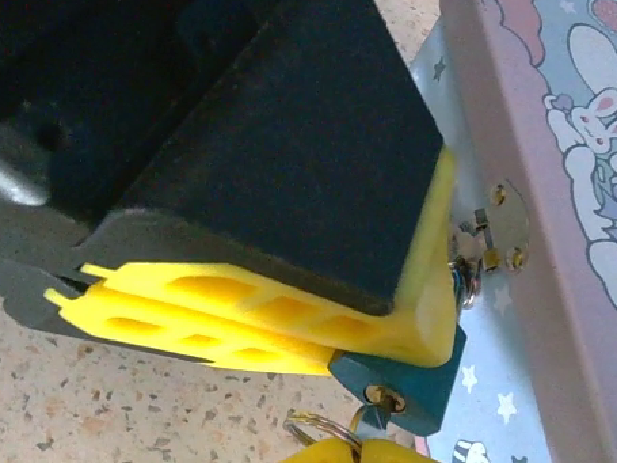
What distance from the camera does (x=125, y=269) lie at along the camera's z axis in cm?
6.4

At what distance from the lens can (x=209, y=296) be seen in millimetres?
73

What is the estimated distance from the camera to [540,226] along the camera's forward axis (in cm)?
10.4

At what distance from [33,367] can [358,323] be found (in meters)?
0.103

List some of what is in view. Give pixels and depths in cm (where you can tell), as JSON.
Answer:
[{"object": "small grey key", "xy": [373, 417], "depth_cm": 9.4}, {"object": "padlock", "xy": [416, 380], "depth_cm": 9.6}, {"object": "wire key ring", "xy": [319, 422]}]

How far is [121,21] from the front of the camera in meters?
0.062

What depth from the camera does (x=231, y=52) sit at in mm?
71

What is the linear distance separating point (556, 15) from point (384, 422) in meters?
0.117

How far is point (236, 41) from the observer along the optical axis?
2.86 inches

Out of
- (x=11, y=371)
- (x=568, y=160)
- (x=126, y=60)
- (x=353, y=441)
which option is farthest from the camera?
(x=11, y=371)

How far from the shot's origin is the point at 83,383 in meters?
0.143

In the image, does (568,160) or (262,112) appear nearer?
(262,112)

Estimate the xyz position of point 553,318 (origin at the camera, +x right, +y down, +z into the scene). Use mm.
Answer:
(48, 17, 98)

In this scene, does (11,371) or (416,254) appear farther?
(11,371)

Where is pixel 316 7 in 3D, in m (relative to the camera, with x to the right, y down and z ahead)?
(0.001, -0.031, 0.077)

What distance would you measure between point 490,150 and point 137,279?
0.087 meters

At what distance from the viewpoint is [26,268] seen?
7.2 cm
